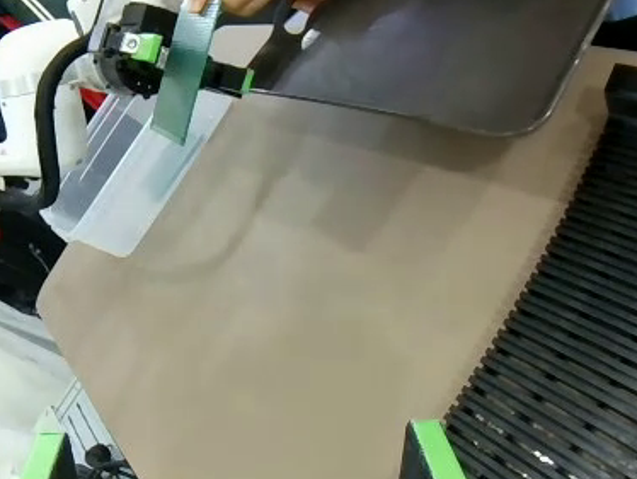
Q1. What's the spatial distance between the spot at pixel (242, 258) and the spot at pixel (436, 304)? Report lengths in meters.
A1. My estimate is 0.26m.

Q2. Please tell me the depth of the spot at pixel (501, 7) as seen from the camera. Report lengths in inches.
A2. About 18in.

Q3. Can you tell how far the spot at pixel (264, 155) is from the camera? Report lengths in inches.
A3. About 30in.

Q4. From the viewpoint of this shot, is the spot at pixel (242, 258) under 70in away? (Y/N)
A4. Y

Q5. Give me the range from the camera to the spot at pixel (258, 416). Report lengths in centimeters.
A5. It's roughly 56cm from the lens.

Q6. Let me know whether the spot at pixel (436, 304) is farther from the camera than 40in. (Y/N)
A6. N

